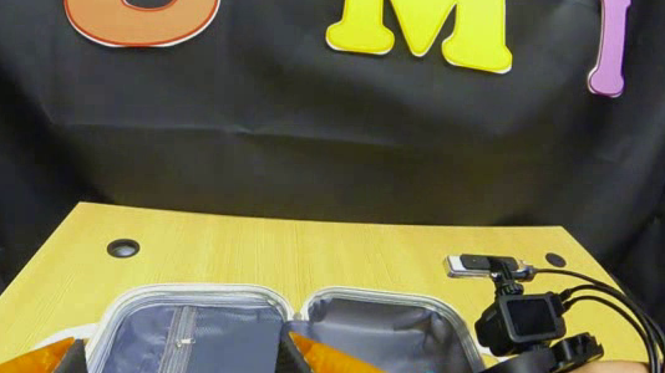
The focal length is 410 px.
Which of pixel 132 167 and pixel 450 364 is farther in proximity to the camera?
pixel 132 167

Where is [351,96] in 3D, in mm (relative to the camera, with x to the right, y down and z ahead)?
(36, -159, 614)

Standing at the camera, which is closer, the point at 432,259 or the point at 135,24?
the point at 135,24

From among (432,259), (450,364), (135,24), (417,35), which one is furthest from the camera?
(432,259)

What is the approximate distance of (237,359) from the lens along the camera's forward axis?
0.335 metres

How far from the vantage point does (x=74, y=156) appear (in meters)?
0.563

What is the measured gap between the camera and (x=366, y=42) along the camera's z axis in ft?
1.906

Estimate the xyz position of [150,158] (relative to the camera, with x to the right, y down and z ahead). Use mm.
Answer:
(-298, -53, 597)

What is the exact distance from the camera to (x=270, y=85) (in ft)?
1.919

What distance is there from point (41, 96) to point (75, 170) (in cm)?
16.5

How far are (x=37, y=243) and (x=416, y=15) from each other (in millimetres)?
849

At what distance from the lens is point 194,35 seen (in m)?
0.530

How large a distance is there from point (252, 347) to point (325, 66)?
1.498 feet

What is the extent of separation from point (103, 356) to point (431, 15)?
0.678m

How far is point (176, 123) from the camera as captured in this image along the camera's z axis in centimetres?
58.0

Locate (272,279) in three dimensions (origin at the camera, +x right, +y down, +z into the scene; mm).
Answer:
(-80, 148, 538)

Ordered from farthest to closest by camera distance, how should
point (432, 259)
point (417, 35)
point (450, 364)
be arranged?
point (432, 259) → point (417, 35) → point (450, 364)

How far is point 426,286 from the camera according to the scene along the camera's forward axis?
0.614 metres

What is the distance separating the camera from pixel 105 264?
0.466 meters

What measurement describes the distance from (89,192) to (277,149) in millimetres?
351

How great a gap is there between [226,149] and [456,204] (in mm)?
458

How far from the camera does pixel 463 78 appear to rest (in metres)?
0.633

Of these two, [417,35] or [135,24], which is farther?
[417,35]
